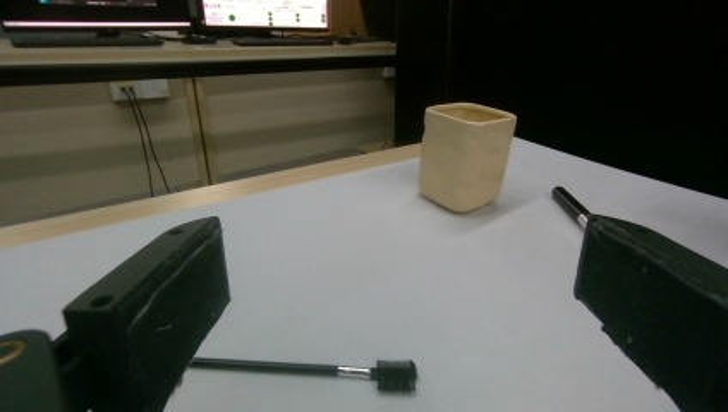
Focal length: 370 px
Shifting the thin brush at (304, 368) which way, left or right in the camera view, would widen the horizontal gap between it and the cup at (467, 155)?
Left
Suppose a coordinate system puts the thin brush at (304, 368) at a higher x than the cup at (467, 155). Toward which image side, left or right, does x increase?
Left
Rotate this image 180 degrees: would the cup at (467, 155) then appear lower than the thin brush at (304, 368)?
Yes
